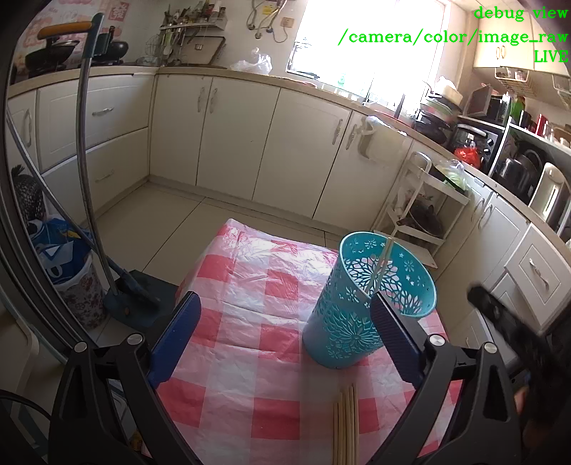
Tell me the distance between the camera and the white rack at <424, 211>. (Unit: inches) 41.7
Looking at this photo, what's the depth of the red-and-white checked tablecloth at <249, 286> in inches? 13.6
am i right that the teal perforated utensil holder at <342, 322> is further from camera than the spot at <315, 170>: nope
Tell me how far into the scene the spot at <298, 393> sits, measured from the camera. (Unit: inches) 8.8
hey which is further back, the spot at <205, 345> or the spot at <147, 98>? spot at <147, 98>
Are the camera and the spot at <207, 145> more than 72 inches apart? nope
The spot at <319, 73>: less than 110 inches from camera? yep
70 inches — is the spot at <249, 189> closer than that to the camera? yep
